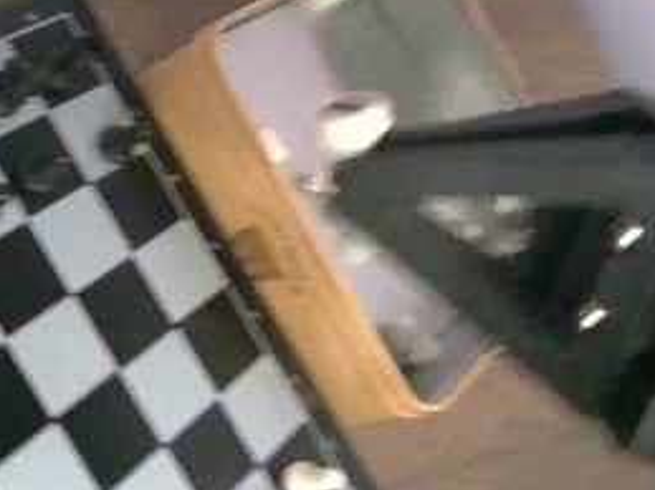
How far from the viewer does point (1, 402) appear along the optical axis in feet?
1.080

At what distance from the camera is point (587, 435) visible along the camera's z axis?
574 mm

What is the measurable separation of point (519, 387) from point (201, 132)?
0.243 metres

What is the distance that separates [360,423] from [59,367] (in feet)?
0.463

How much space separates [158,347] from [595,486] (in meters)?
0.295

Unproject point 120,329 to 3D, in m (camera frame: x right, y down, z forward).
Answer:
(-0.077, 0.031, 0.367)

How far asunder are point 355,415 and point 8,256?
0.165m

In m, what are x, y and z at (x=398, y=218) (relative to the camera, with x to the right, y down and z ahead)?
(0.016, -0.006, 0.231)

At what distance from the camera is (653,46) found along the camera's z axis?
2.416 ft

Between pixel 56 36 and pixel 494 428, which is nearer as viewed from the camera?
pixel 56 36

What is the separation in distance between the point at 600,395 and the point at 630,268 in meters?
0.031

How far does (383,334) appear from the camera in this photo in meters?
0.476

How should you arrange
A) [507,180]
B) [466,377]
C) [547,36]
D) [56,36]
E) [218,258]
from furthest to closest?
[547,36] → [466,377] → [218,258] → [56,36] → [507,180]

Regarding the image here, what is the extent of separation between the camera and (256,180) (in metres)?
0.392

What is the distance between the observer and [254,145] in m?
0.384

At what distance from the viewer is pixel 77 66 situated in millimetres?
380

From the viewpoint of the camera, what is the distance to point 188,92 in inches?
15.43

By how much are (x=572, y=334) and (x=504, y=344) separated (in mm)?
16

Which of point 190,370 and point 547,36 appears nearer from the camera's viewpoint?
point 190,370

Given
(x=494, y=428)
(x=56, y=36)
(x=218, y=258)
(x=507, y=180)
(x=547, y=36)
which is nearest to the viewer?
(x=507, y=180)

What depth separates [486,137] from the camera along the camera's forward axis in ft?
0.795

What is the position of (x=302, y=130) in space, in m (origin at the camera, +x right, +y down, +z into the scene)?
(-0.013, -0.056, 0.478)

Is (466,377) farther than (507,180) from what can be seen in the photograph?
Yes
